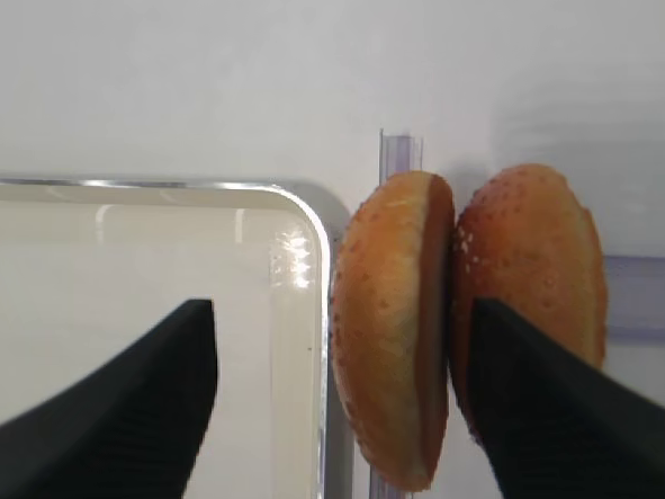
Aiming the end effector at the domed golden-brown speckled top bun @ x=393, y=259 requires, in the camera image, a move up.
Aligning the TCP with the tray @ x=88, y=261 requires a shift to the left.
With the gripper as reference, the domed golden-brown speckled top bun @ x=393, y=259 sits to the right.
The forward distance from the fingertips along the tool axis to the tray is 14 cm.
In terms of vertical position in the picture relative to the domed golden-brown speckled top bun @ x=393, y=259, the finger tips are further down.
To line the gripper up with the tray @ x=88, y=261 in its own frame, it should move 12 cm left and 5 cm down.
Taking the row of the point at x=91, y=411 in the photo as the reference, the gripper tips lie above it.
